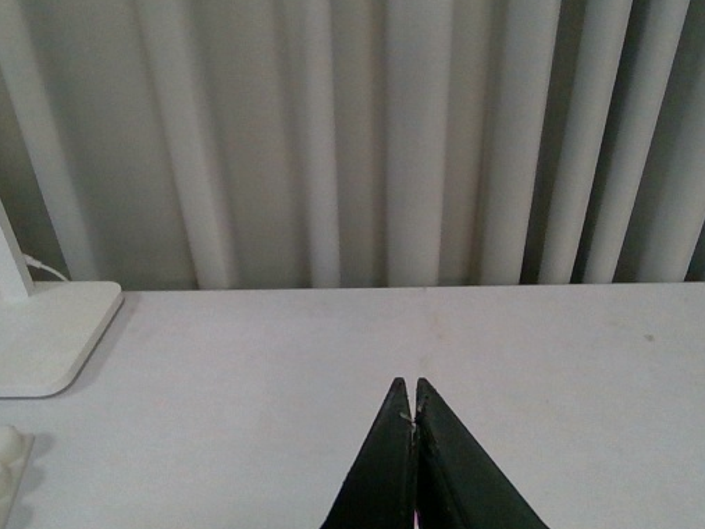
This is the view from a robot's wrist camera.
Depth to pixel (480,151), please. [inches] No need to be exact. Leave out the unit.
22

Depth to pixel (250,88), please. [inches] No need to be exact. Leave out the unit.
21

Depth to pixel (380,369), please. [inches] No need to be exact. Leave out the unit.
19

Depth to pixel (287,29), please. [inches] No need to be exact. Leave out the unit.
20

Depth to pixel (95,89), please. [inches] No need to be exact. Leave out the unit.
21

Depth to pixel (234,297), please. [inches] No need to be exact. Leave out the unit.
23

